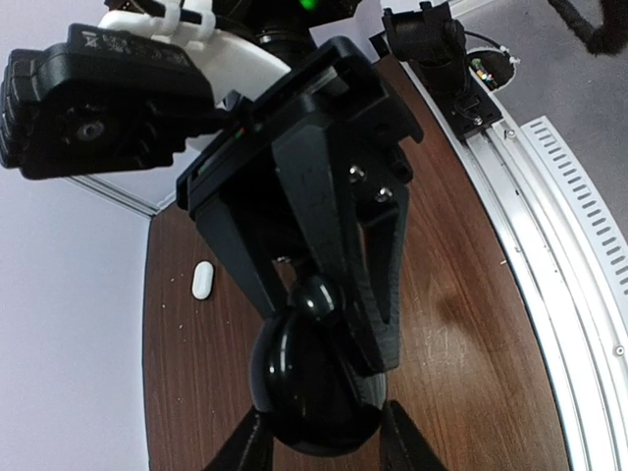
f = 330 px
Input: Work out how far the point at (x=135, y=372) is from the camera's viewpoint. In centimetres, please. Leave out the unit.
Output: 61.8
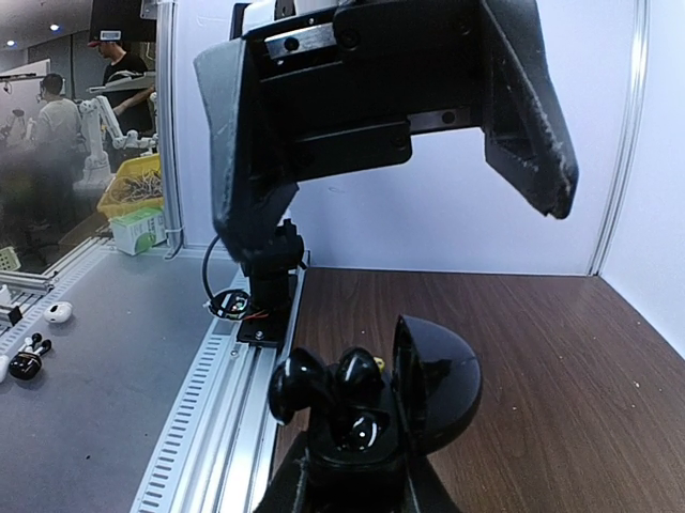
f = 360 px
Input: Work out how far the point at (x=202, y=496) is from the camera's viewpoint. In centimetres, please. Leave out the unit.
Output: 27.3
